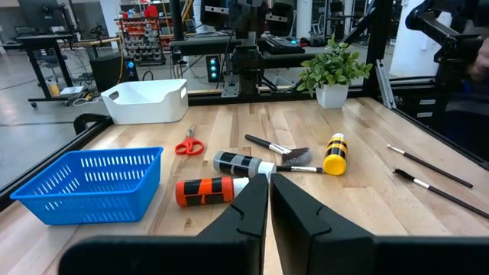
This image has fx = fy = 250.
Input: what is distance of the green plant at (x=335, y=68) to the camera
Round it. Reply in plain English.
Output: The estimated depth of the green plant at (x=335, y=68) from the camera is 60cm.
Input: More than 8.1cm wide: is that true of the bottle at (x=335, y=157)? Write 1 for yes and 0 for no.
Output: 0
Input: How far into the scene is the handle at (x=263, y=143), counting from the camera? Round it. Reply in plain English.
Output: The range from the camera to the handle at (x=263, y=143) is 48cm.
